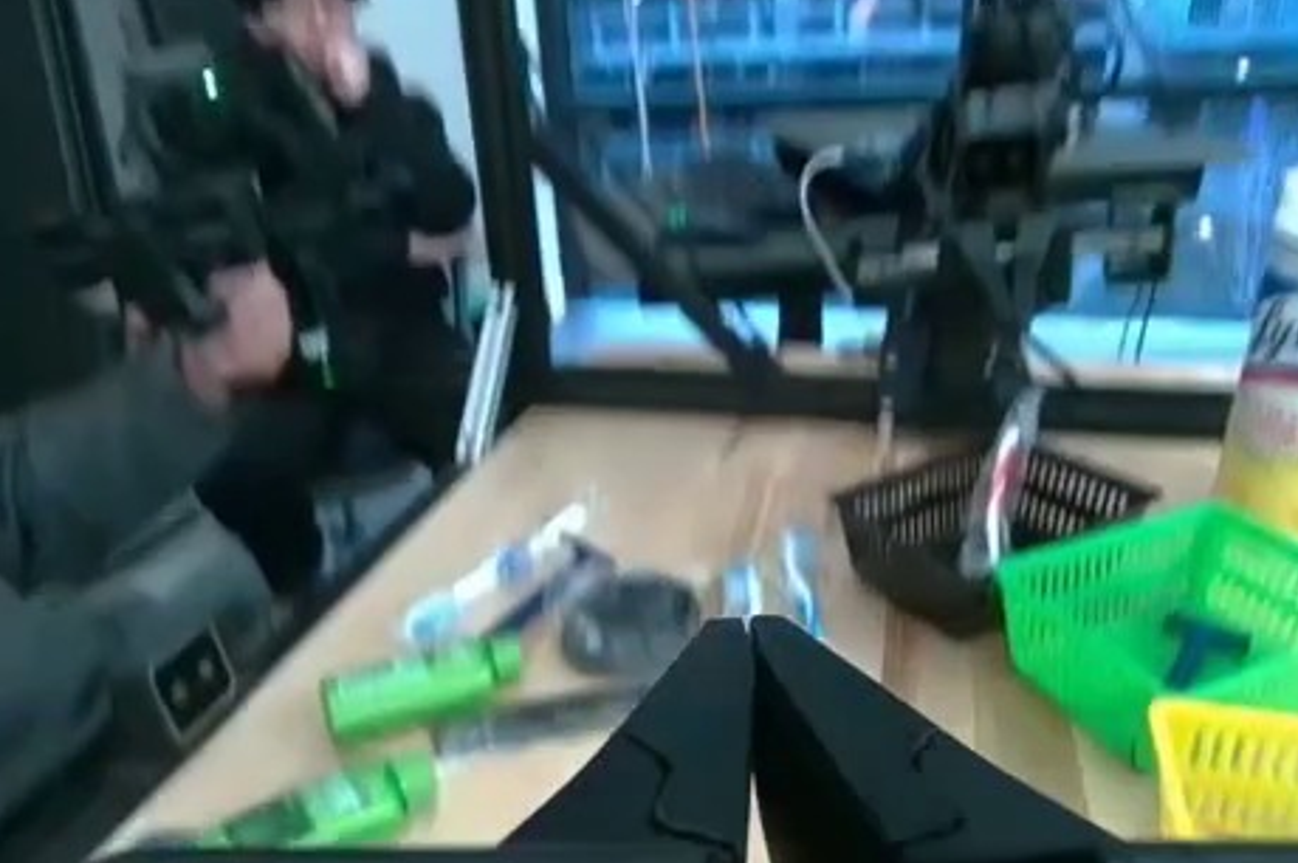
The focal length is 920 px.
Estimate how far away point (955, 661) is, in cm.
47.4
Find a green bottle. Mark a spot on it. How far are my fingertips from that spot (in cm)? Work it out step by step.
Where the fingertips would meet: at (761, 646), depth ≈ 10.9 cm
Green bottle: at (407, 692), depth ≈ 43.8 cm
Ahead = object depth − fingertip depth = 43.8 − 10.9 = 32.9 cm
Right of the fingertips ≈ -13.8 cm
Down from the fingertips ≈ 7.8 cm
Total distance = √(ahead² + right² + down²) = √(32.9² + (-13.8)² + 7.8²) = 36.5 cm
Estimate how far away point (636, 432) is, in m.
0.762
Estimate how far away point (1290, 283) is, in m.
0.504
